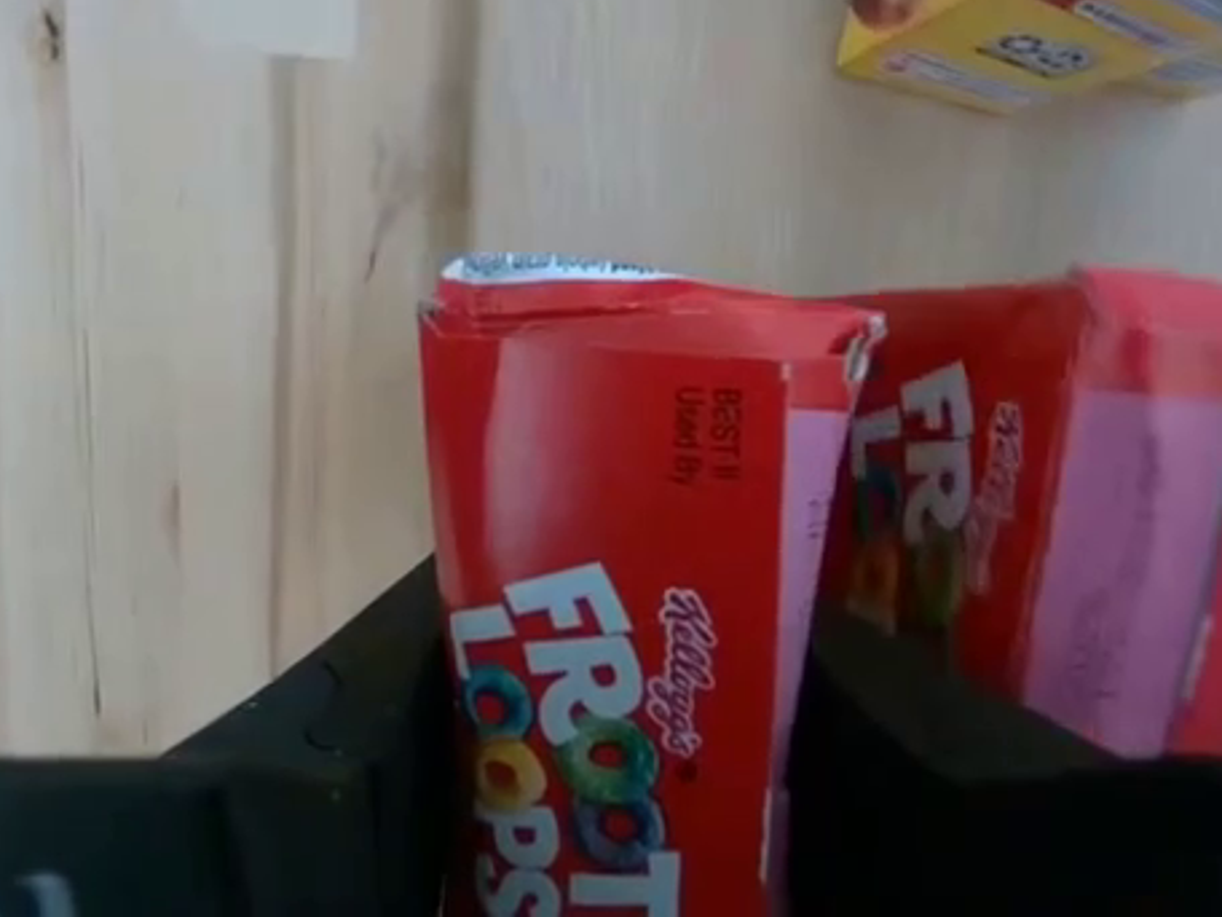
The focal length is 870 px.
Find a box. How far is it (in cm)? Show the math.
Pixel: (639, 392)
Endpoints: (440, 584), (813, 584)
Size in pixels = 813 - 440 = 373 px
Real size ≈ 2.9 cm
Depth = focal length × real size / size in pixels = 870 × 2.9 / 373 = 6.8 cm
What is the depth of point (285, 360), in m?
0.209
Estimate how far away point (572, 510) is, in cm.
6.7
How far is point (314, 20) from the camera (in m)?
0.204
